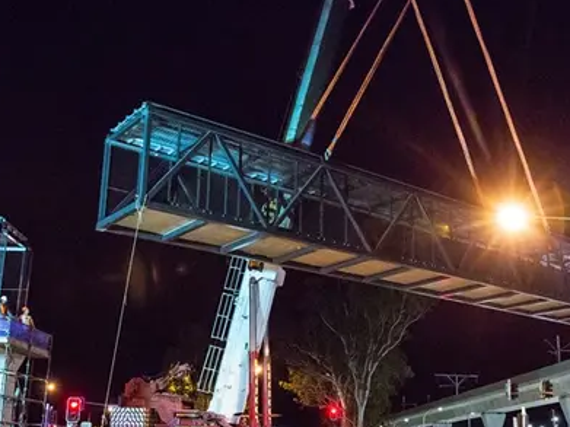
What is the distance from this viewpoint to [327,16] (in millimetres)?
26544

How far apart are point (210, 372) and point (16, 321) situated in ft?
33.6

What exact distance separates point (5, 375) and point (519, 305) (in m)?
21.4

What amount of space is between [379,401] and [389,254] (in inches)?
1422

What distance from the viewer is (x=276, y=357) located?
57037 millimetres

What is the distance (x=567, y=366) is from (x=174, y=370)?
31467mm

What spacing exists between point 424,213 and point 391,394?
1414 inches

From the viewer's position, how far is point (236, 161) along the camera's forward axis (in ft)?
71.4

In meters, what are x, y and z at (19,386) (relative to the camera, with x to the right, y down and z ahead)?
(-12.71, 8.34, 39.07)

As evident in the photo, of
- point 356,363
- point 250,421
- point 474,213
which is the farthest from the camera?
point 356,363

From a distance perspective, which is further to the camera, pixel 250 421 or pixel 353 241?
pixel 250 421

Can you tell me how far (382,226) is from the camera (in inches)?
964

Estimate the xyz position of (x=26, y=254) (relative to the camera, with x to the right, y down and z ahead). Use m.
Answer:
(-12.67, 2.03, 40.33)

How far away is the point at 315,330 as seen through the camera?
53.8 meters

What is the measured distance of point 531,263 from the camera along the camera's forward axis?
27.7 m

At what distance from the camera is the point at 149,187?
64.3 feet

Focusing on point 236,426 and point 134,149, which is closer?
point 134,149

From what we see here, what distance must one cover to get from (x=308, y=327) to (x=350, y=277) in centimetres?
2883

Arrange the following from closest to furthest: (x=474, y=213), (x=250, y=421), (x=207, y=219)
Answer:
(x=207, y=219), (x=474, y=213), (x=250, y=421)

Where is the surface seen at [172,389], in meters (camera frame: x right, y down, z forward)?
(-9.05, 14.28, 65.23)

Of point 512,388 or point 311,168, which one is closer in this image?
point 311,168

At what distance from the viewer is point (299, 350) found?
54.3 meters

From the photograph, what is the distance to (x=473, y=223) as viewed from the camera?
26.1m
